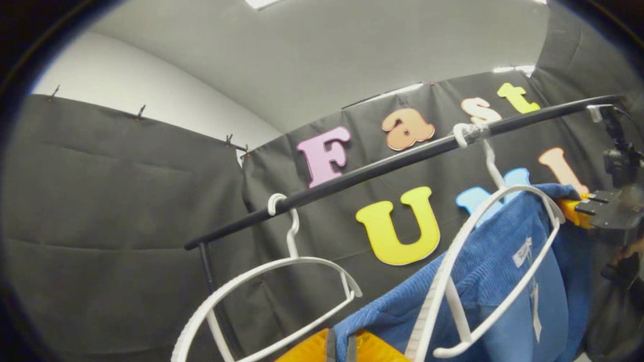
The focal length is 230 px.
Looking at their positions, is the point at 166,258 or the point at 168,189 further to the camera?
the point at 168,189

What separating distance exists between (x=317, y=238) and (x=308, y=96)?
7.157ft

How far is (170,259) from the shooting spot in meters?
0.63

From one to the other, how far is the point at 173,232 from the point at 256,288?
1.438ft

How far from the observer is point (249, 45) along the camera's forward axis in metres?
1.69

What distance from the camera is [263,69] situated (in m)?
2.03

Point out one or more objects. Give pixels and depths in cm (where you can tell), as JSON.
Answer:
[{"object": "black rail", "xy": [382, 163], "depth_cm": 24.1}, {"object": "white hanger", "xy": [489, 263]}]

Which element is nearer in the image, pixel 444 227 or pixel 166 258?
pixel 166 258

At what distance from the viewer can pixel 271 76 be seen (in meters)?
2.15

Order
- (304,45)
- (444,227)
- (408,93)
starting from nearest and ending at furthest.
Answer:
(444,227)
(408,93)
(304,45)

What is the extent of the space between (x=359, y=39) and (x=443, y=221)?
2094 mm

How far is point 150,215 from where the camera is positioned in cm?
65.7

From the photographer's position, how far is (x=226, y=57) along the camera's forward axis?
174.8cm

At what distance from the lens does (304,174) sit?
3.578ft

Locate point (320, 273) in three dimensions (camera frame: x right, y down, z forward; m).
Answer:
(-0.010, 0.403, 0.812)

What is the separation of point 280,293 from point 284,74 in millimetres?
2262

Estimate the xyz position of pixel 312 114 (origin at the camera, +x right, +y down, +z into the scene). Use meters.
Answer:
(-0.130, -0.990, 2.882)

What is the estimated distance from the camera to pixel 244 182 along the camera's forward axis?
3.894ft
